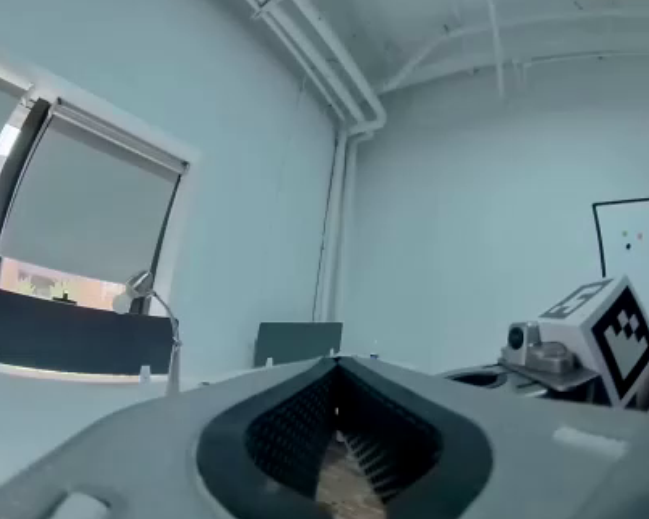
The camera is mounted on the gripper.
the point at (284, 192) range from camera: 1.602 m.
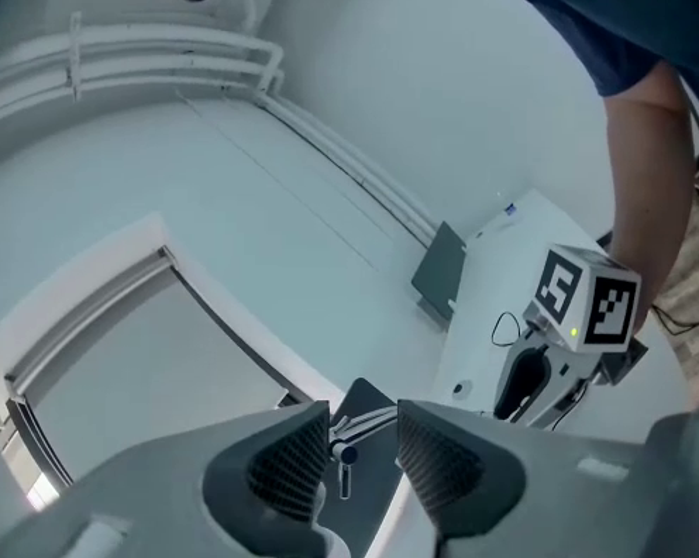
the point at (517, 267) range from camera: 0.694 m.
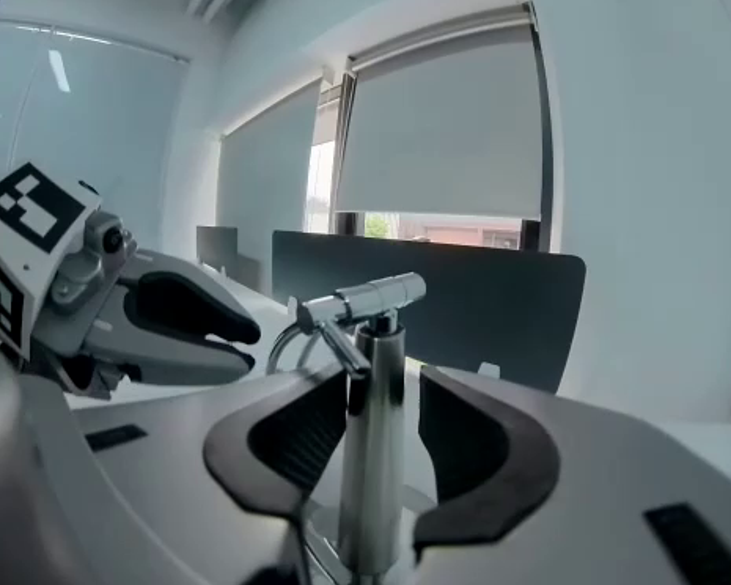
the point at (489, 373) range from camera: 0.377 m.
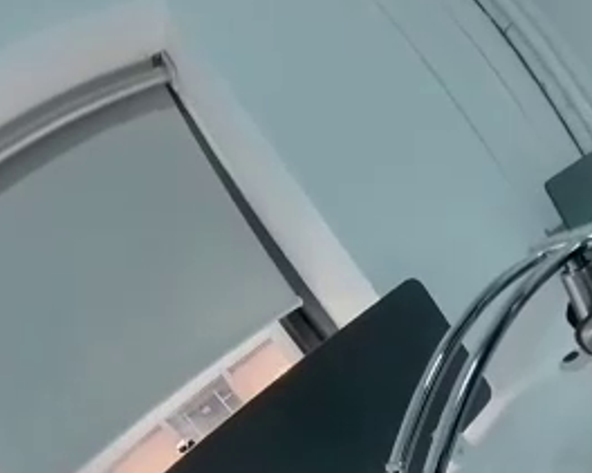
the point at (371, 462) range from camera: 0.361 m.
